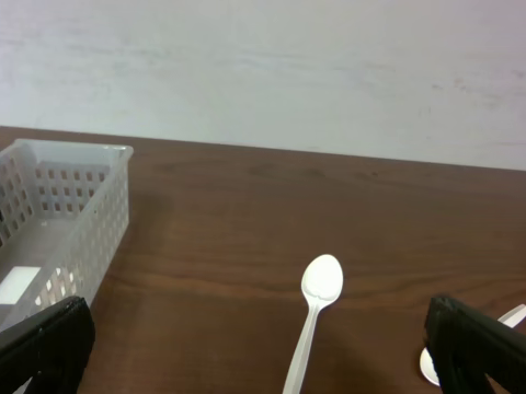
### Suppose someone exchanges the positions of the white plastic utensil handle at pixel (300,359) and the white spoon at pixel (519,312); where would the white spoon at pixel (519,312) sit relative to the white plastic utensil handle at pixel (300,359) in the photo, left or right?
left

### To wedge a folded napkin into the gap between the white spoon at pixel (519,312) and the white plastic utensil handle at pixel (300,359), which side of the white plastic utensil handle at pixel (300,359) should it go against, from the camera's view: right or left?
right

